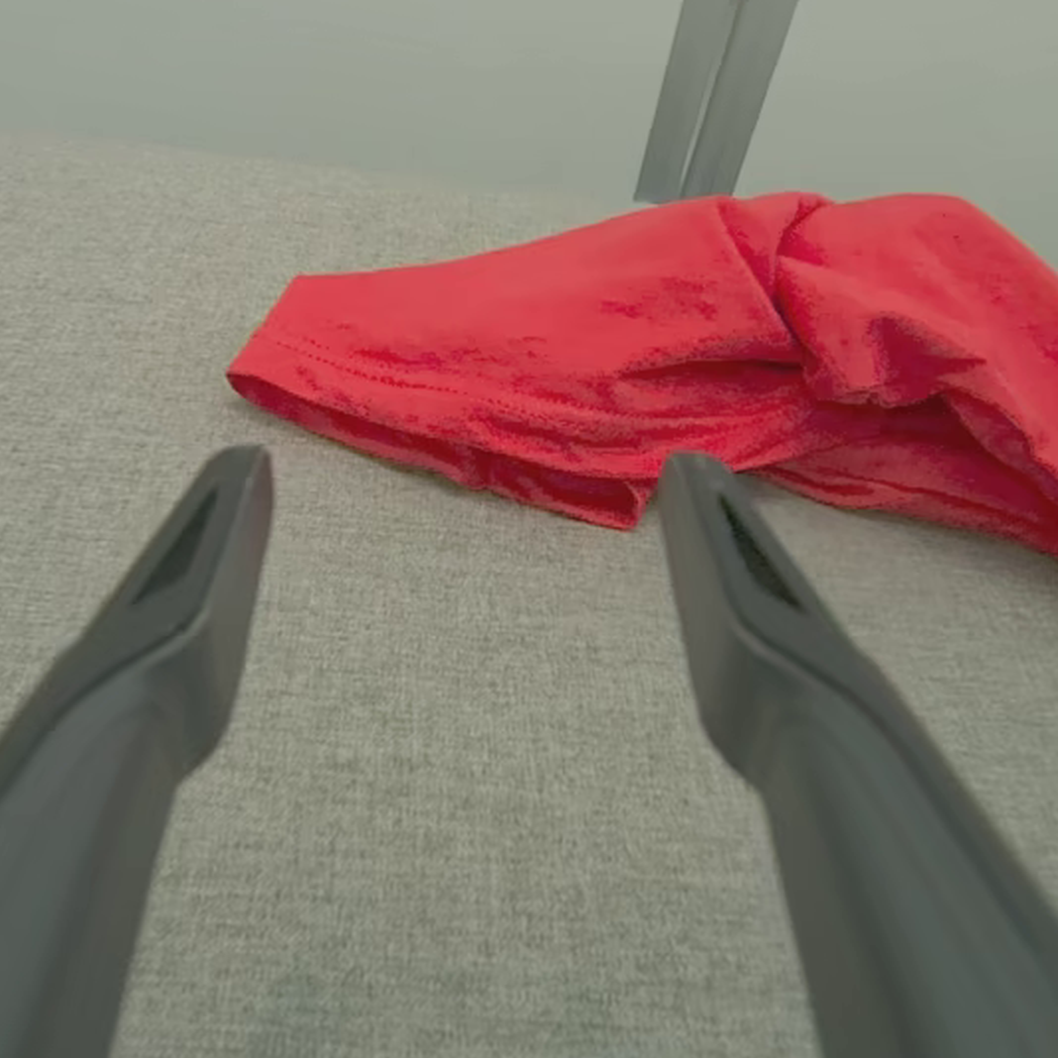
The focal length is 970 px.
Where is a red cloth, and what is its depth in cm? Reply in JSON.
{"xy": [845, 345], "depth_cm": 23.0}
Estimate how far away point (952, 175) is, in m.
0.720
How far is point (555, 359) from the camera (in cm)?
24.2
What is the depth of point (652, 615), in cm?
22.2
